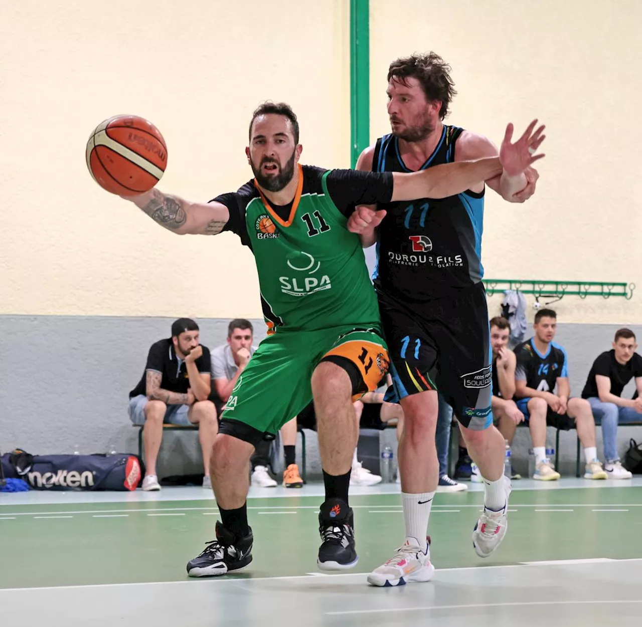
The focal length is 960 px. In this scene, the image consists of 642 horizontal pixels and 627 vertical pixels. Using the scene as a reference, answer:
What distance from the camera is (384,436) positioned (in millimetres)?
10188

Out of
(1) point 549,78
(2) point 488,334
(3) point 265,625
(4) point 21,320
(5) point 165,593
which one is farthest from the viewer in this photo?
(1) point 549,78

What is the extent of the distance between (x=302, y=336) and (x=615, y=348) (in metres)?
6.95

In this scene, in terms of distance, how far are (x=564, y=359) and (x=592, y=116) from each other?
3272mm

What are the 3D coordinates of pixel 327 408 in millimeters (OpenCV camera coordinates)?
(25, 379, 3807)

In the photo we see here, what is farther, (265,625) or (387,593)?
(387,593)

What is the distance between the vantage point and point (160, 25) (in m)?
10.1

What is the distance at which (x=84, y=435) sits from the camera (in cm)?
970

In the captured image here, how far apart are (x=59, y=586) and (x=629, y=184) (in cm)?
955

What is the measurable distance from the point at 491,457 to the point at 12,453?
559 centimetres

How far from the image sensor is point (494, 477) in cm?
459

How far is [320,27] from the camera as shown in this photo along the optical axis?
34.8ft

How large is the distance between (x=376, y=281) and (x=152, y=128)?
4.29ft

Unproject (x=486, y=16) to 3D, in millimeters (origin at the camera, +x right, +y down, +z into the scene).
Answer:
(1939, -3489, 11219)

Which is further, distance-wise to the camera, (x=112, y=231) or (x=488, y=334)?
(x=112, y=231)

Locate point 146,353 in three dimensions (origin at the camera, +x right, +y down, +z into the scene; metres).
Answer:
(-1.81, 0.41, 9.90)

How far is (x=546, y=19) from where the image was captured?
11438mm

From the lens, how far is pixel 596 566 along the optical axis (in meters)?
4.23

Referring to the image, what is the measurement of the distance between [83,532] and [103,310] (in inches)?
178

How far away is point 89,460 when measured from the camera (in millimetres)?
8562

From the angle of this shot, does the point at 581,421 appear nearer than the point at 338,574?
No

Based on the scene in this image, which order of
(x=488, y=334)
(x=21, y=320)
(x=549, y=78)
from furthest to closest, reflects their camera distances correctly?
1. (x=549, y=78)
2. (x=21, y=320)
3. (x=488, y=334)

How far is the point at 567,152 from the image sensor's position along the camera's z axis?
11.5m
